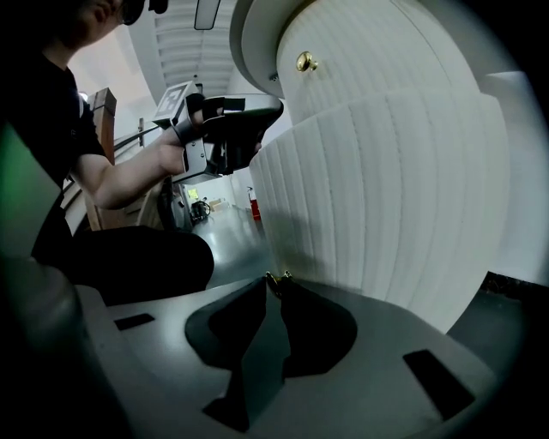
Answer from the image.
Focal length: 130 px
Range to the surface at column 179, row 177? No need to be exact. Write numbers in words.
One hundred fifty-nine millimetres.
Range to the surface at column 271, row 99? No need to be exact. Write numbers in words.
One hundred thirty-seven millimetres.
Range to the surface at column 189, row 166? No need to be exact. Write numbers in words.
One hundred fifty-two millimetres.
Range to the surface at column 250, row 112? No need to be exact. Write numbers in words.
One hundred thirty-eight millimetres.
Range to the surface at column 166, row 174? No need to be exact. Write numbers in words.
One hundred sixty-one millimetres.
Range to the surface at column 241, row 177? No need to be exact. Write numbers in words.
Two thousand five hundred seventy-two millimetres.
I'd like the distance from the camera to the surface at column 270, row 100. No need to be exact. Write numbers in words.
One hundred thirty-seven millimetres.
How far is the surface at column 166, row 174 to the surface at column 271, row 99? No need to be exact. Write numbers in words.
One hundred eighty-eight millimetres.
